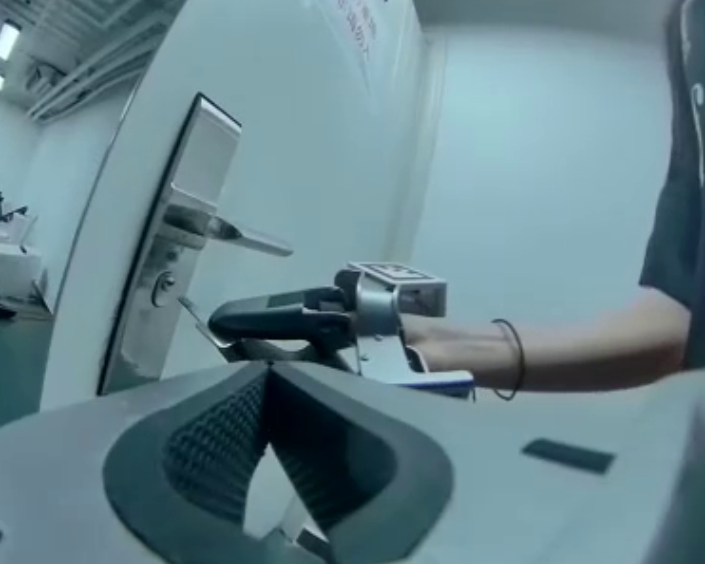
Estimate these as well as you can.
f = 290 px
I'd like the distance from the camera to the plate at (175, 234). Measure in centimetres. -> 25.0 cm.
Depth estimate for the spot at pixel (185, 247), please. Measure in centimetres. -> 26.7 cm.
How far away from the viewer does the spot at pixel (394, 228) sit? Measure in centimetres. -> 96.6 cm.
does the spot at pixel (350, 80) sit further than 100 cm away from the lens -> No.
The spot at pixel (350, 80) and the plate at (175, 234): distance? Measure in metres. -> 0.468 m.
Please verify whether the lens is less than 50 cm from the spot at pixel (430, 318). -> Yes.
